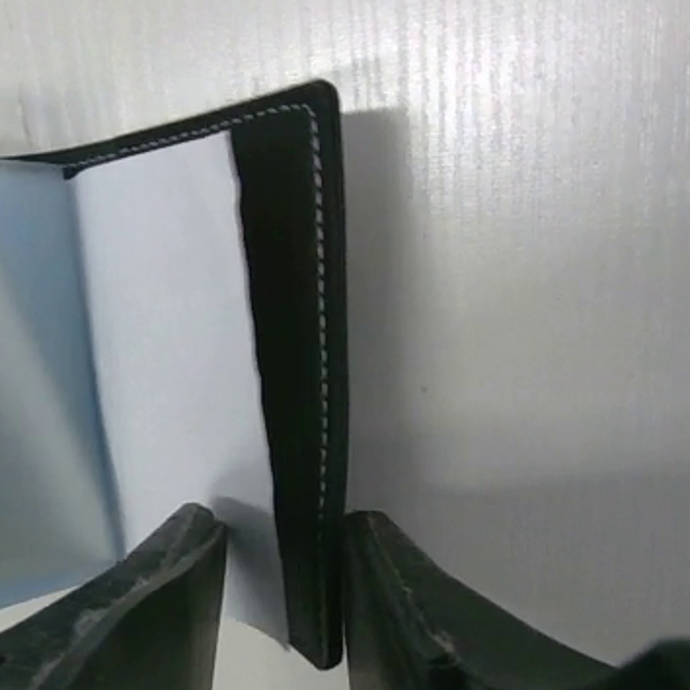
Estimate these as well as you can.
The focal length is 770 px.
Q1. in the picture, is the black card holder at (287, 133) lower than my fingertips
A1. no

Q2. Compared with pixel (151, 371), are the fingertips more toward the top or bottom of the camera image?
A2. bottom

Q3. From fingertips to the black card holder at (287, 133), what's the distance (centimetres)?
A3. 7.1

